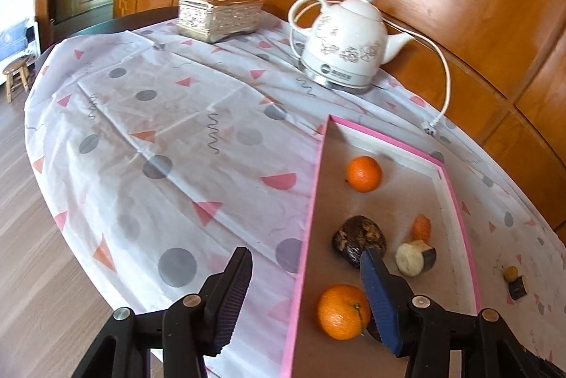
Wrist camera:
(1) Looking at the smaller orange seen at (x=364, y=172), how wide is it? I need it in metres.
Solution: about 0.039 m
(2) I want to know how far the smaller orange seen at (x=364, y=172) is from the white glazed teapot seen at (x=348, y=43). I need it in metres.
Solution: about 0.254 m
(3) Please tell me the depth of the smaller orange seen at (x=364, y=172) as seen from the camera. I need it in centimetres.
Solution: about 24.7 cm
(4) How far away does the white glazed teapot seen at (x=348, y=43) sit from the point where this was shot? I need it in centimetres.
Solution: about 36.2 cm
